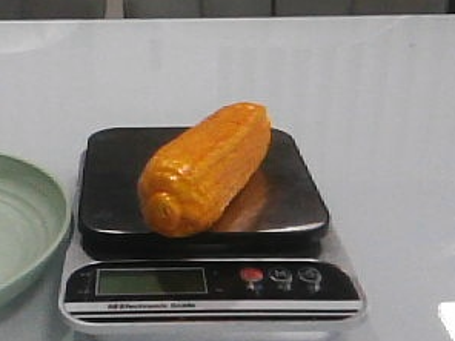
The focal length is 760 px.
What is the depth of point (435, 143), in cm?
60.0
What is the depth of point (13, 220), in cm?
47.2
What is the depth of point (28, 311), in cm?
40.0
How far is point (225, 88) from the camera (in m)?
0.73
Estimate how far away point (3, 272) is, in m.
0.42
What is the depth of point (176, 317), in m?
0.35
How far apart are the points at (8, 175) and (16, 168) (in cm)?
0.8
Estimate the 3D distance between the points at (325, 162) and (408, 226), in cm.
10.1
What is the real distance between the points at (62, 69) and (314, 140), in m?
0.29
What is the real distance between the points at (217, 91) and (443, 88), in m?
0.22
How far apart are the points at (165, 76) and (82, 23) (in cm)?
39.9
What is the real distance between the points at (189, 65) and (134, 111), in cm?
14.6
